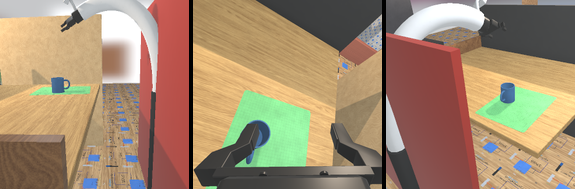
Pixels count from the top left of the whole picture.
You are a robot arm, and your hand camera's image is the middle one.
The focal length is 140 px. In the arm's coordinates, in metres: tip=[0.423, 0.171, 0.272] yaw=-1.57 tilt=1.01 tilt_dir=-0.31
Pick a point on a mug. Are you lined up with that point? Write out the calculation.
Mug: pixel (261, 138)
Going straight down, the gripper lands at: (243, 151)
Offset right in the image ~ 0.048 m
Offset up in the image ~ 0.039 m
Image right, in the arm's axes = (cos(yaw), sin(yaw)) = (cos(-1.57), sin(-1.57)) = (0.001, -1.000)
Image up, in the arm's axes = (-sin(yaw), cos(yaw)) = (1.000, 0.001)
Move = offset right * image right + offset up * image up = 0.048 * (0.001, -1.000) + 0.039 * (1.000, 0.001) = (0.039, -0.048) m
Goal = tip + move = (0.423, 0.171) + (0.039, -0.048) = (0.462, 0.123) m
Length of the move = sqrt(0.039**2 + (-0.048)**2) = 0.062 m
Lined up (within 0.02 m)? 0.062 >= 0.02, so no
